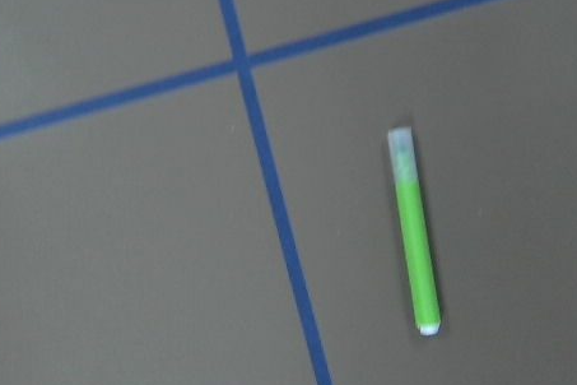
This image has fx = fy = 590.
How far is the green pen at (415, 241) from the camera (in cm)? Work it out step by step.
Real size ≈ 14.0 cm
Edges: (398, 127), (430, 334)
Size in the image = √((430 − 398)² + (334 − 127)²) = 209 px
Depth = focal length × real size ÷ size in the image = 590 × 14.0 ÷ 209 = 39.5 cm
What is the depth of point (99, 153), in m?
0.423
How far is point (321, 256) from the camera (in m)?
0.411
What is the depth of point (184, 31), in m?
0.425
